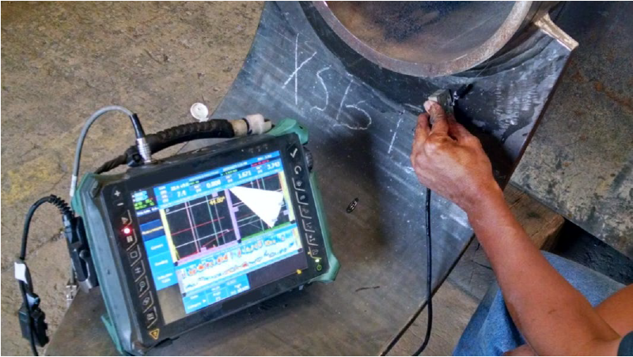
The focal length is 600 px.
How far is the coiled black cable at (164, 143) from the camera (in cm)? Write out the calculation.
Endpoints: (93, 172), (233, 129)
True span ≈ 24.9 cm
Span in pixels = sqrt((233 - 93)^2 + (172 - 129)^2) = 146 px
Depth = focal length * true span / span in pixels = 600 * 24.9 / 146 = 102.3 cm
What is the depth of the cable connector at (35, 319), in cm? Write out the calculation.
Endpoints: (30, 294), (40, 346)
True span ≈ 9.5 cm
Span in pixels = sqrt((40 - 30)^2 + (346 - 294)^2) = 53 px
Depth = focal length * true span / span in pixels = 600 * 9.5 / 53 = 107.5 cm
